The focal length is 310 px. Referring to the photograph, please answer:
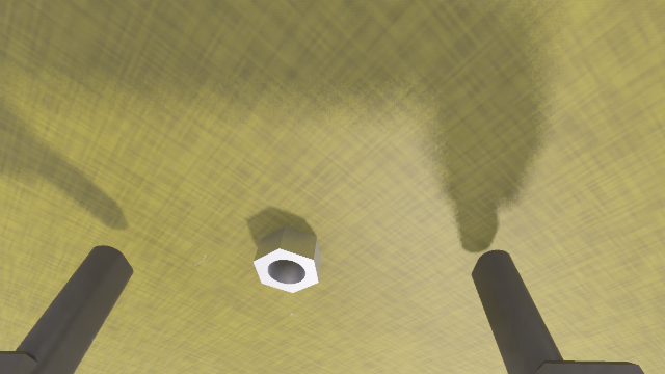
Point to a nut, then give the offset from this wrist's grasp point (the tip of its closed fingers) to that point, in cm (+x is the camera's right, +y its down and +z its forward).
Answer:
[292, 249], offset (-0.2, -0.5, -0.3)

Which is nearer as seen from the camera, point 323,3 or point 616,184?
point 323,3

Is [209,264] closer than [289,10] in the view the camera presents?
No

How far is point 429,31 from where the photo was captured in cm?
6.6

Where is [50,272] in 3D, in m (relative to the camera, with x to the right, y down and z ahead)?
(-0.113, 0.034, 0.127)

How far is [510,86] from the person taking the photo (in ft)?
0.236

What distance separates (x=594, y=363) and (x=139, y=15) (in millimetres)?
122

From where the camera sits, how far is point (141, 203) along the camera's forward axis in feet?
0.330

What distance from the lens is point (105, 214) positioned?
0.343 ft

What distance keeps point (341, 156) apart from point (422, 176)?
0.023 m

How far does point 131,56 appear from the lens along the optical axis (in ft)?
0.239

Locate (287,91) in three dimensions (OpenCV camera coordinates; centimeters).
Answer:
(-1.1, -2.3, 7.6)

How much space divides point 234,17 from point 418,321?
0.127 metres

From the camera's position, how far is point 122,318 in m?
0.145

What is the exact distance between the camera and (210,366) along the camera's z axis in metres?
0.170

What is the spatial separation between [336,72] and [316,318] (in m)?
0.104

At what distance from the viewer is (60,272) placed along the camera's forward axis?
0.126 metres

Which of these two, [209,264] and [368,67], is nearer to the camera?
[368,67]
